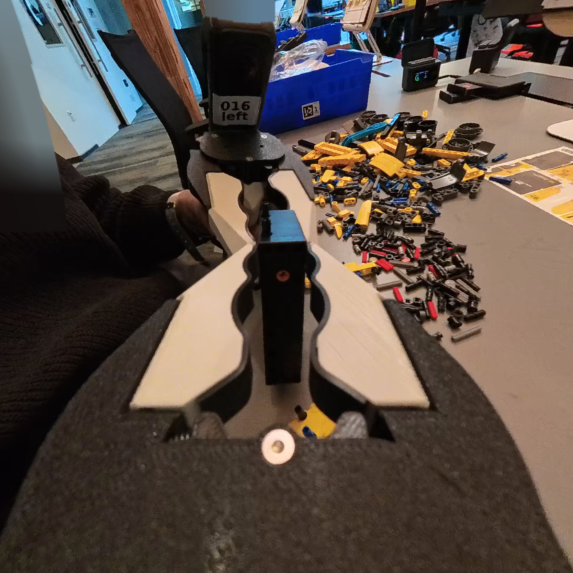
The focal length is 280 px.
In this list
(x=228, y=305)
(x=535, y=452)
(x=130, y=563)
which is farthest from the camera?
(x=535, y=452)

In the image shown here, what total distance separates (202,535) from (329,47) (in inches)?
92.98

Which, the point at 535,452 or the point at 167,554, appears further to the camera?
the point at 535,452

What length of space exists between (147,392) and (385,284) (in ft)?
0.734

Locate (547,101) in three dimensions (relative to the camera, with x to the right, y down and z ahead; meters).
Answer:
(0.468, -0.334, 0.480)

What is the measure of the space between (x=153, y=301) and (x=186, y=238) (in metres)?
0.082

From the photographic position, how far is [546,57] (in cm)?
192.7

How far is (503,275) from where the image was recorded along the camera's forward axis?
9.46 inches

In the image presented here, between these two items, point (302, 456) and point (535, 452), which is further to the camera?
point (535, 452)

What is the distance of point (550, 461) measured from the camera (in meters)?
0.154

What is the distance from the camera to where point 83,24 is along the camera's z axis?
3.859m

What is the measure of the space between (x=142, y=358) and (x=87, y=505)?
0.033 m

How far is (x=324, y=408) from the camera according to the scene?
0.259 ft

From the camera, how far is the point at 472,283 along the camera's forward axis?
235mm

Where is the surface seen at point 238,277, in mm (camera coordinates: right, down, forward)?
(-19, -4, 106)

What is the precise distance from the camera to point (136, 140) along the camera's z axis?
3.791m

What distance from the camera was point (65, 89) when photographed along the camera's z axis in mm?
3441

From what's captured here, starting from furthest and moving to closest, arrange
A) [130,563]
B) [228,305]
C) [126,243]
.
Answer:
[126,243] > [228,305] > [130,563]

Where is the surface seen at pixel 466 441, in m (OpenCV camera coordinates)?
(0.037, 0.032, 0.059)

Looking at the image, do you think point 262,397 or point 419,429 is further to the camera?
point 262,397

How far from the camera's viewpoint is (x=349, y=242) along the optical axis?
0.309 meters

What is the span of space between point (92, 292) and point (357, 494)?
0.304 metres

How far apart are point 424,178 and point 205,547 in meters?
0.413
